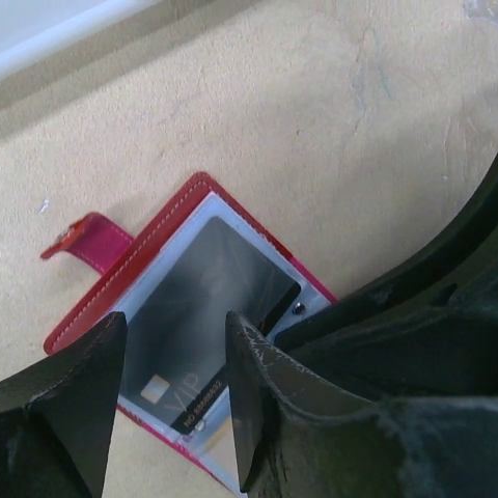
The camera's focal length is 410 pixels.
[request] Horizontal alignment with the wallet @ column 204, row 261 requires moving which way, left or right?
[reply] right
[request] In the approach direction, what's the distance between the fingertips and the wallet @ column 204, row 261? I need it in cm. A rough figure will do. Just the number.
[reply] 3
